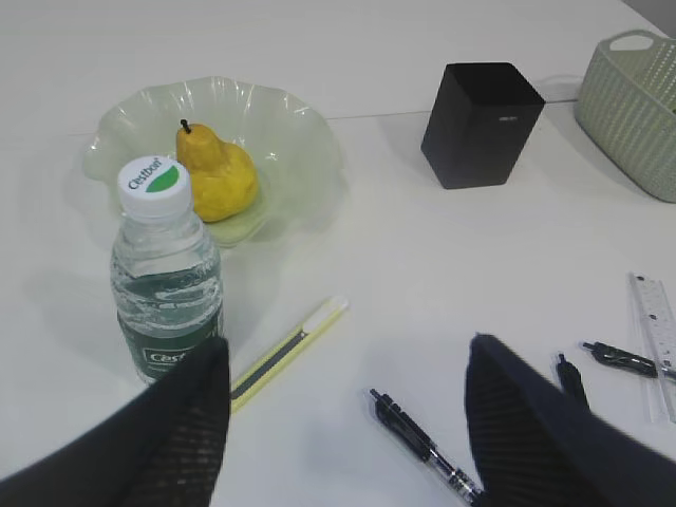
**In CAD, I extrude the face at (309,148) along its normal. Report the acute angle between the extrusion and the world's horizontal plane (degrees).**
approx. 33°

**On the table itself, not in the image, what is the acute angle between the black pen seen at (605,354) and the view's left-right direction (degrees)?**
approx. 12°

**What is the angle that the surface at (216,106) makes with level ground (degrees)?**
approx. 51°

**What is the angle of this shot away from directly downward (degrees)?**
approx. 41°

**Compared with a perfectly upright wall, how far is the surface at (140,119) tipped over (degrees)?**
approx. 37°

